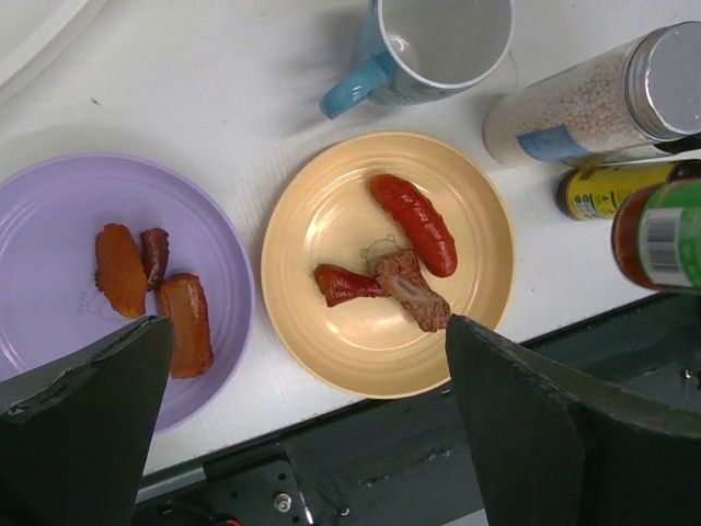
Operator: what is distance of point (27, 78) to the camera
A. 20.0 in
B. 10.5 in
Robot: B.
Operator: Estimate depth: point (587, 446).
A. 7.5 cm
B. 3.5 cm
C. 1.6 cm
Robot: A.
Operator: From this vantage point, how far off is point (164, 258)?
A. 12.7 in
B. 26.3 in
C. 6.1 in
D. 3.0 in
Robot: A.
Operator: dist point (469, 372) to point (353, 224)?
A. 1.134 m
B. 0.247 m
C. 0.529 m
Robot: B.
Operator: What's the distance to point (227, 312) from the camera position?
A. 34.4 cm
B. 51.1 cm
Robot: A.
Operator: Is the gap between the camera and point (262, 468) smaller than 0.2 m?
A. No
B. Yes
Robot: A.
